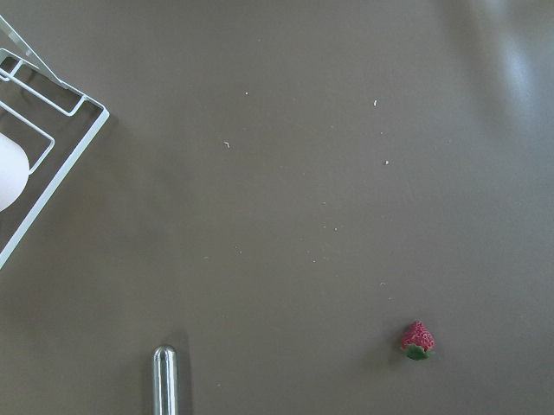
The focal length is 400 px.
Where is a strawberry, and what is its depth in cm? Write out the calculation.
Location: (418, 341)
Edges: (406, 354), (428, 332)
Span in the image = √((428 - 406)² + (354 - 332)²) = 31 px
True span ≈ 3.1 cm
Distance = focal length · true span / span in the image = 400 · 3.1 / 31 = 40.0 cm
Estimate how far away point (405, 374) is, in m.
0.41
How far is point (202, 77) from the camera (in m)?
0.45
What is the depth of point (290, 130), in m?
0.44
